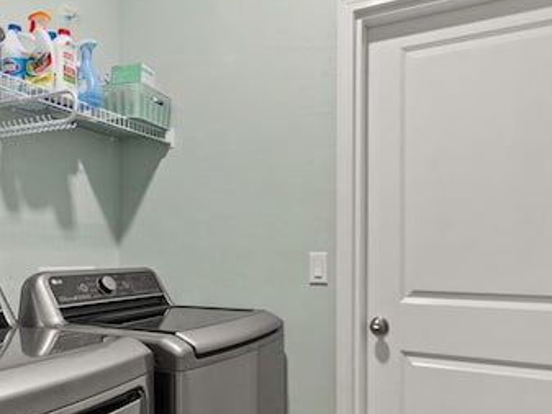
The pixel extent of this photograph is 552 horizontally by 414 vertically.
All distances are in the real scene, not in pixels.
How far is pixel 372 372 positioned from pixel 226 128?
1055mm

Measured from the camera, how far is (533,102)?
1.81 meters

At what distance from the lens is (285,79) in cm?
204

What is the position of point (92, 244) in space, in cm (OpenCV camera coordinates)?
(-74, 15, 211)

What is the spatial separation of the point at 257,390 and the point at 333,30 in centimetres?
126

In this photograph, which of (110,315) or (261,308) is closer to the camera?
(110,315)

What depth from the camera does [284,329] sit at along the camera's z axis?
1963mm

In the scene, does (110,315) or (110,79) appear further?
(110,79)

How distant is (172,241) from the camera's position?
2.17 m

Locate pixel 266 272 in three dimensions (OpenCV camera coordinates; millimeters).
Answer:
(-41, 248, 2016)

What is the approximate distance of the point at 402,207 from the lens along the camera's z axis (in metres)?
1.94

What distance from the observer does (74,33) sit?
2068 mm

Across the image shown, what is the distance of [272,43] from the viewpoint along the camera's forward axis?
2.08 meters

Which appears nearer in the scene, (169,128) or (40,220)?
(40,220)

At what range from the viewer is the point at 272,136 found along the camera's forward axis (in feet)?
6.71

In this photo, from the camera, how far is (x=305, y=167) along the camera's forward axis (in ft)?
6.52

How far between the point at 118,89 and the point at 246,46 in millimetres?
514

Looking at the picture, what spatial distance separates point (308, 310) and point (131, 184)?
93 centimetres

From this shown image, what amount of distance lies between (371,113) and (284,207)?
17.7 inches

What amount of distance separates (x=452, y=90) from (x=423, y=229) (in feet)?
1.54

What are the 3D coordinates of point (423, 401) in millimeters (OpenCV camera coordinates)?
(496, 667, 1871)
